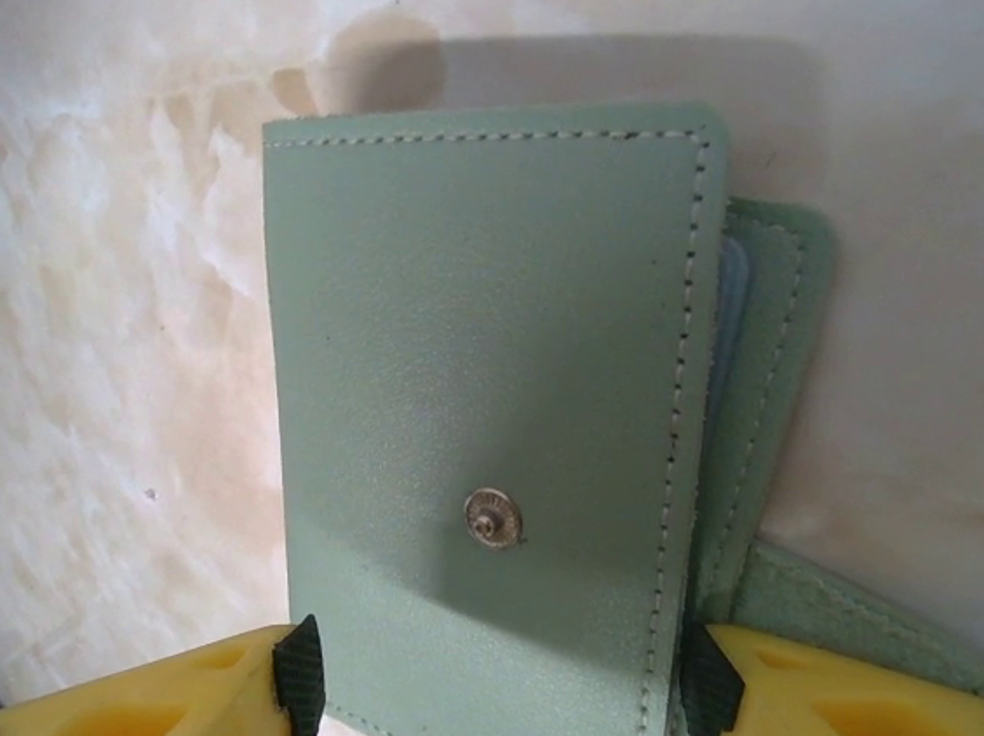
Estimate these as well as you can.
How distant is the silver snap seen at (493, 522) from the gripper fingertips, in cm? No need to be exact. 2 centimetres
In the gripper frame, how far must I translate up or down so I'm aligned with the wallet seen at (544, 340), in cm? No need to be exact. 4 centimetres up
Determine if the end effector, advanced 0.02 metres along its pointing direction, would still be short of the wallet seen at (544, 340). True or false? False
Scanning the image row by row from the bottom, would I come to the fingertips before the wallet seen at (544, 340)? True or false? True
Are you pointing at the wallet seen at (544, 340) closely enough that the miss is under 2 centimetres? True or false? False
